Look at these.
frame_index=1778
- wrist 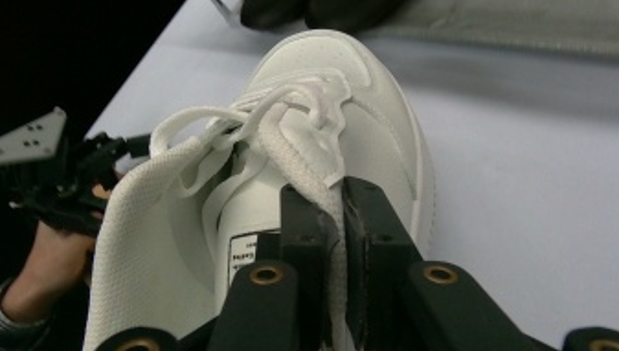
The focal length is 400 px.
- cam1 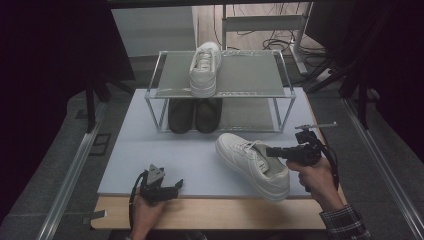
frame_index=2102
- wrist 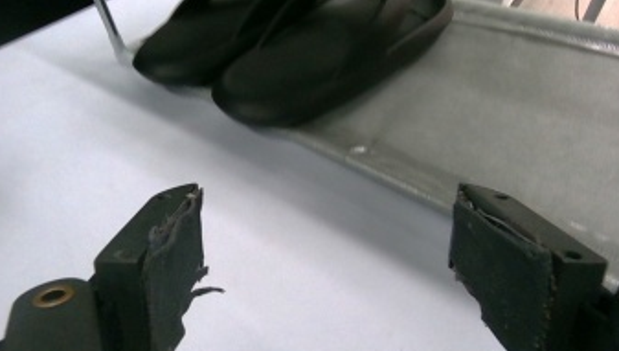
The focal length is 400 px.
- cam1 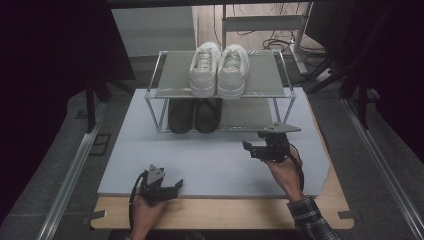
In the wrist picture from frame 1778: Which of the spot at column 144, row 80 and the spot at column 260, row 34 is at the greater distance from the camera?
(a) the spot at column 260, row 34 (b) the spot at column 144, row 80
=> b
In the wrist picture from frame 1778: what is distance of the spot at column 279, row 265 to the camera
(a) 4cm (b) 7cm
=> b
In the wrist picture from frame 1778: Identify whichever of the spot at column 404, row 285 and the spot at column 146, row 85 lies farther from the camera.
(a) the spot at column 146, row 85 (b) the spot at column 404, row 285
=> a
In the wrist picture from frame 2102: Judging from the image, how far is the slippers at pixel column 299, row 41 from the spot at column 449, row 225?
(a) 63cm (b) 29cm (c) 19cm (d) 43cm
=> c
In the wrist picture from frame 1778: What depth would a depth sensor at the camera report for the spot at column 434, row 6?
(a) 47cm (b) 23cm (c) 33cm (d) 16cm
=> c
